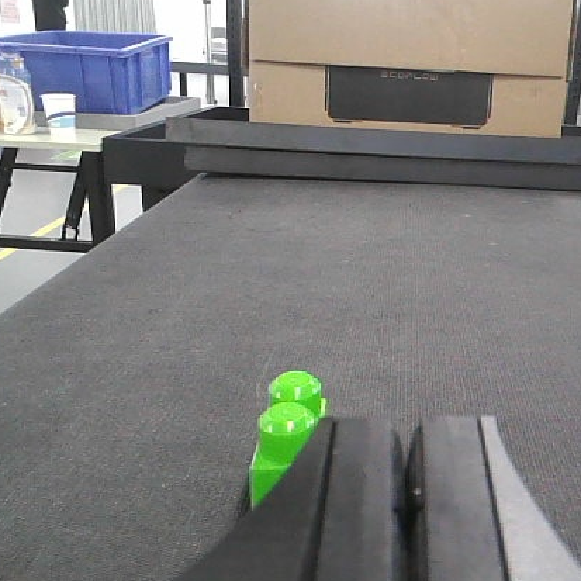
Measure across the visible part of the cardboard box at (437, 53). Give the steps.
Real span ≈ 45.7 cm
Edge pixels: (246, 44), (569, 60)
Span in pixels = √((569 − 246)² + (60 − 44)²) = 323 px
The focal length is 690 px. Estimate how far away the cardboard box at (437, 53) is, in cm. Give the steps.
Distance from the camera = focal length × real span ÷ span in pixels = 690 × 45.7 ÷ 323 = 97.6 cm
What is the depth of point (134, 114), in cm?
154.6
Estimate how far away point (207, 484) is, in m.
0.358
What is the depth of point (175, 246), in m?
0.717
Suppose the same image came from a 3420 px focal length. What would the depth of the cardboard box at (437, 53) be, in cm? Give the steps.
Distance from the camera = focal length × real span ÷ span in pixels = 3420 × 45.7 ÷ 323 = 483.9 cm
